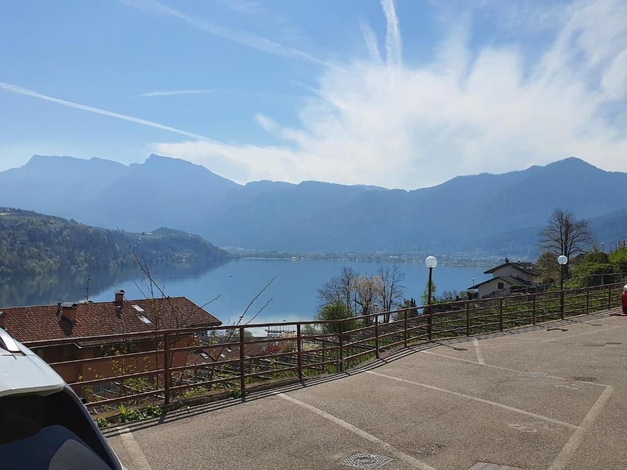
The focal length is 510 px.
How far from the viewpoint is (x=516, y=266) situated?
62.8 m

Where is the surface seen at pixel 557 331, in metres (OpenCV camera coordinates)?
(7.25, 2.88, 15.03)

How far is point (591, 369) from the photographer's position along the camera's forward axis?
9.23 metres

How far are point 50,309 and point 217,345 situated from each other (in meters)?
29.0

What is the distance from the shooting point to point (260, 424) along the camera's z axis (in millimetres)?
5898

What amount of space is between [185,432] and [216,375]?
462 centimetres

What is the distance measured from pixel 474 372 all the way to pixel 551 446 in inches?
156

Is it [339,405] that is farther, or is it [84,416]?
[339,405]

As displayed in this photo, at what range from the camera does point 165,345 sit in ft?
22.0

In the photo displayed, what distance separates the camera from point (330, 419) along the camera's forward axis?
608 centimetres

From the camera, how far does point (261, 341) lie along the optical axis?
6706mm

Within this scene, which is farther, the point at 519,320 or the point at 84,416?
the point at 519,320

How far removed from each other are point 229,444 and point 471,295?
6086 centimetres

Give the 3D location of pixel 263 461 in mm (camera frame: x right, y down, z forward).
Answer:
(-465, 2121, 4734)

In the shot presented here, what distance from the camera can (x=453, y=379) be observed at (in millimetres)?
8548

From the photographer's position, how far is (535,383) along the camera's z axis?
816 cm

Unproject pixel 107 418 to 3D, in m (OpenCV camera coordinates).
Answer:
(-2.42, 2.16, 5.94)

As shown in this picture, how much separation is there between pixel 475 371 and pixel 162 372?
567 centimetres

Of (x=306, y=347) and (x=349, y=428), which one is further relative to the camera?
(x=306, y=347)

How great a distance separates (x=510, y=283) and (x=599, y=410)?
58.0 metres

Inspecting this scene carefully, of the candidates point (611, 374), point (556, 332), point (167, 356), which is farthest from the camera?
point (556, 332)

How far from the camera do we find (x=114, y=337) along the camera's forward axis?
22.3 feet

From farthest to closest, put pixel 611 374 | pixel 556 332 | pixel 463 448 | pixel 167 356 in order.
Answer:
1. pixel 556 332
2. pixel 611 374
3. pixel 167 356
4. pixel 463 448
